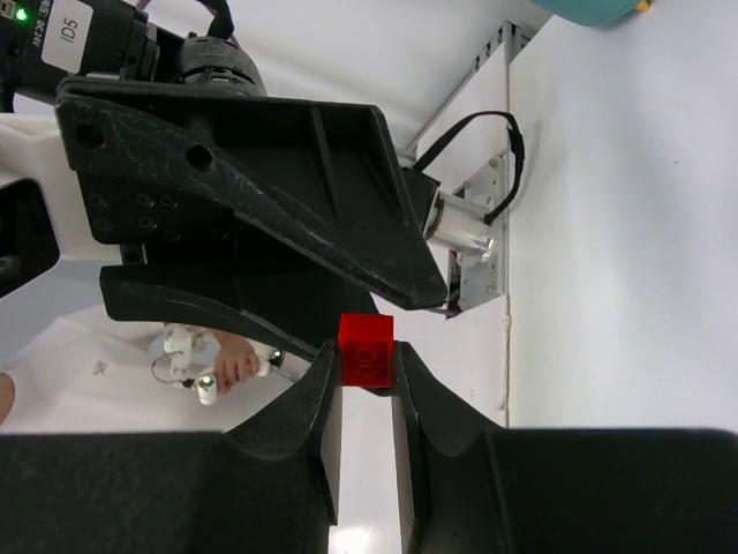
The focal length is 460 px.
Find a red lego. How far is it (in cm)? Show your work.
Location: (367, 341)
Opposite edges: (365, 388), (367, 314)
Size in pixels = sqrt((367 - 365)^2 + (388 - 314)^2) = 74 px
True size ≈ 2.2 cm
Depth = focal length * true size / size in pixels = 460 * 2.2 / 74 = 13.7 cm
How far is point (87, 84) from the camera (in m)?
0.130
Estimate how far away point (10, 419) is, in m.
0.926
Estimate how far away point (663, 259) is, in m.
0.342
